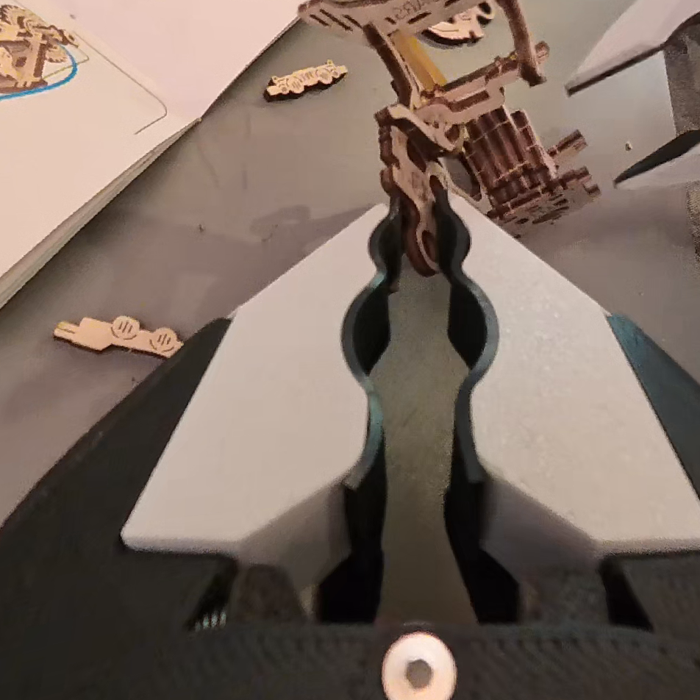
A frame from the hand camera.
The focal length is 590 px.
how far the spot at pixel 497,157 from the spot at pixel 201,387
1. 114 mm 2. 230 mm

1

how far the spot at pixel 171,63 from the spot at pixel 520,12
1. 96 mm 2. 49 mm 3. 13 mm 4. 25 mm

1

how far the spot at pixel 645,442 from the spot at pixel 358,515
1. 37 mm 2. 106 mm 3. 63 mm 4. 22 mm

1

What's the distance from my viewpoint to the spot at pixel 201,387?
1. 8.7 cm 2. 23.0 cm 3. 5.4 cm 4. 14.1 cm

1

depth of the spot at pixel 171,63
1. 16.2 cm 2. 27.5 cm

1

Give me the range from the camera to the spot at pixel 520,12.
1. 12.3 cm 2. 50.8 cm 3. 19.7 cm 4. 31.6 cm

1

